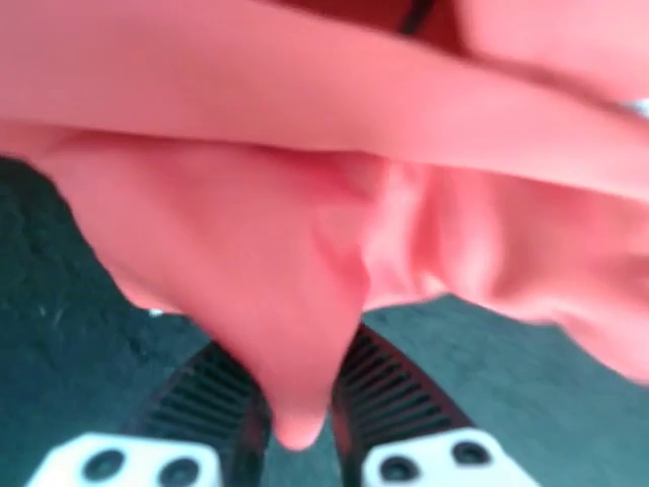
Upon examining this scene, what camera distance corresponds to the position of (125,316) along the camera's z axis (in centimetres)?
14.8

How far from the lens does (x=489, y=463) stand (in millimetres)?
76

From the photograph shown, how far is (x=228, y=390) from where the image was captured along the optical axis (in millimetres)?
95

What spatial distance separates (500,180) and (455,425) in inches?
2.85

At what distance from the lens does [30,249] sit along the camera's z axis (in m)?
0.141

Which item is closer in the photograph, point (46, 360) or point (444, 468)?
point (444, 468)

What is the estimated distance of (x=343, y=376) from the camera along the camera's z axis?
100mm

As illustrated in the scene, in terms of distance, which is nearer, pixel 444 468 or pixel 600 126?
pixel 444 468

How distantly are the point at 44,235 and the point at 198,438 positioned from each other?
0.303 ft

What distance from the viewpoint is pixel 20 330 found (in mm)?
149

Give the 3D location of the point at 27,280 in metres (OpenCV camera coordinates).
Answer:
(-0.091, 0.014, 0.144)

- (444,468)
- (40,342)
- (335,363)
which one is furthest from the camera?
(40,342)

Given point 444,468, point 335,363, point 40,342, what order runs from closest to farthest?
point 444,468
point 335,363
point 40,342

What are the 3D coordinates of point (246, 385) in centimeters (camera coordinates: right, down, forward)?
(-1.5, 3.2, 9.8)

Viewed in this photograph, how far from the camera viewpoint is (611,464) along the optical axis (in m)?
0.168

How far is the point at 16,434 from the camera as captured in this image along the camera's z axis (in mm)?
161

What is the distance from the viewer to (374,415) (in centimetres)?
8.8

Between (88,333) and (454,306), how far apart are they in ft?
0.391

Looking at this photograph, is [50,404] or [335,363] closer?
[335,363]

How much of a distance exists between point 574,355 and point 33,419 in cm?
18.6

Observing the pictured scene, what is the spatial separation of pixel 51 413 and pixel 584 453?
0.189m

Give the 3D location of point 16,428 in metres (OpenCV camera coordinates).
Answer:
(-0.105, 0.067, 0.160)

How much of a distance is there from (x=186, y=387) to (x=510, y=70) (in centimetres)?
10.9
